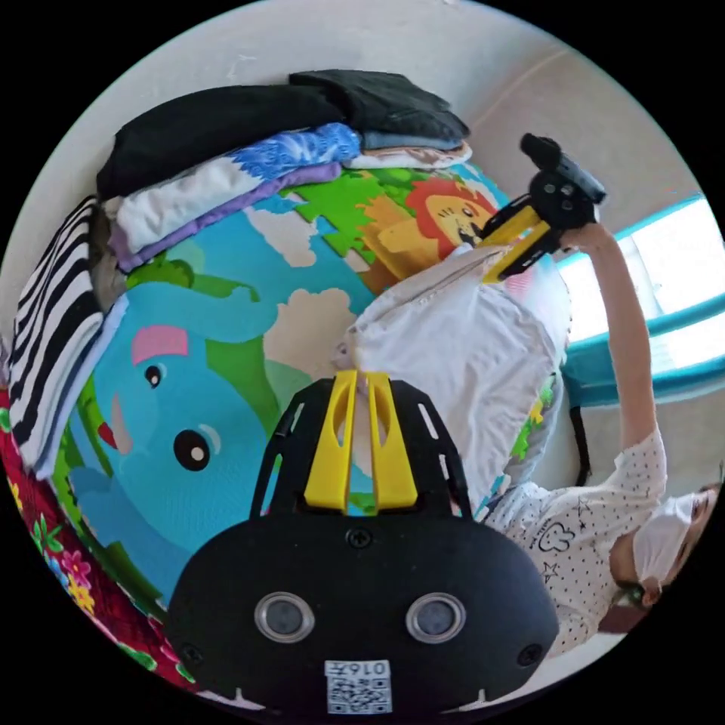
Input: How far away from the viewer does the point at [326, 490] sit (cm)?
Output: 6.2 centimetres
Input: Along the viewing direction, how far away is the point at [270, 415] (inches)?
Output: 8.5 inches
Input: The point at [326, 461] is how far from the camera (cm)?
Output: 7.1 centimetres
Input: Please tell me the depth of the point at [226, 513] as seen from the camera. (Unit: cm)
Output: 17.8 centimetres
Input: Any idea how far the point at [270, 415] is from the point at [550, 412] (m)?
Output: 0.653 metres
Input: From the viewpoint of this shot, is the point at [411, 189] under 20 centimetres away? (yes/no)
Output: No
